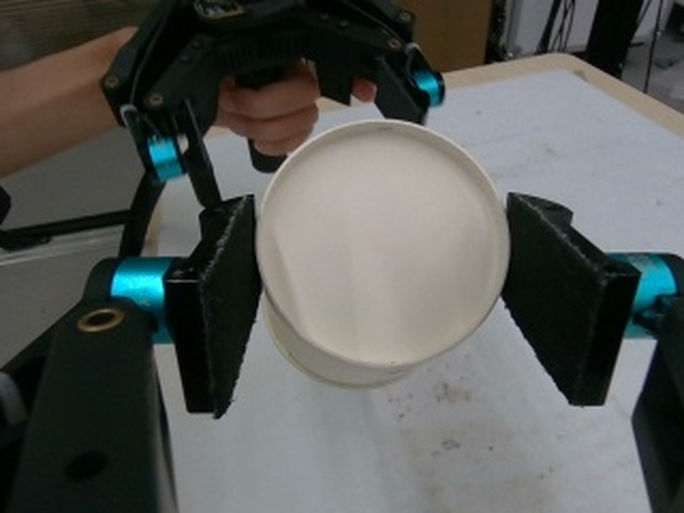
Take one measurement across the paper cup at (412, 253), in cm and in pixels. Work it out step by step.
True size: about 5.3 cm
Endpoints: (257, 253), (507, 253)
Apparent size = 507 - 257 = 250 px
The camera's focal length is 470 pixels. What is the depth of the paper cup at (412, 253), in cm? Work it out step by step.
Distance = focal length * true size / apparent size = 470 * 5.3 / 250 = 10.0 cm
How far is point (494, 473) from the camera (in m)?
0.237
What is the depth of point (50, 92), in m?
0.289
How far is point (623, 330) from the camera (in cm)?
7.5
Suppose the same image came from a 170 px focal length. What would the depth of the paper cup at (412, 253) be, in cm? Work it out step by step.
Distance = focal length * true size / apparent size = 170 * 5.3 / 250 = 3.6 cm
